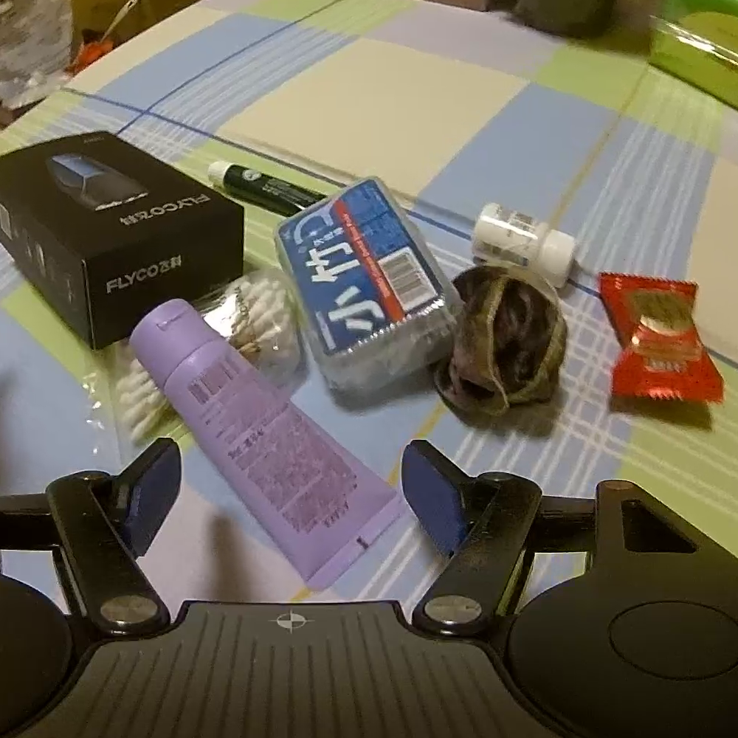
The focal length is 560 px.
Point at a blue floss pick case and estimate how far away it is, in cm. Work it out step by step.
Location: (369, 283)
Endpoints: (307, 323), (430, 250)
Span in the image = √((430 - 307)² + (323 - 250)²) = 143 px
Actual span ≈ 5.4 cm
Distance = focal length × actual span / span in the image = 560 × 5.4 / 143 = 21.1 cm
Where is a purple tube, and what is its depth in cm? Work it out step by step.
Location: (251, 432)
Endpoints: (140, 327), (364, 551)
Span in the image = √((364 - 140)² + (551 - 327)²) = 317 px
Actual span ≈ 11.1 cm
Distance = focal length × actual span / span in the image = 560 × 11.1 / 317 = 19.6 cm
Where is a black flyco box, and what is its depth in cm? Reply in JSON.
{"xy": [111, 232], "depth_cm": 20.6}
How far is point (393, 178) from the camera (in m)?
0.30
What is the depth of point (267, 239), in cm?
28.1
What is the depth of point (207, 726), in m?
0.04
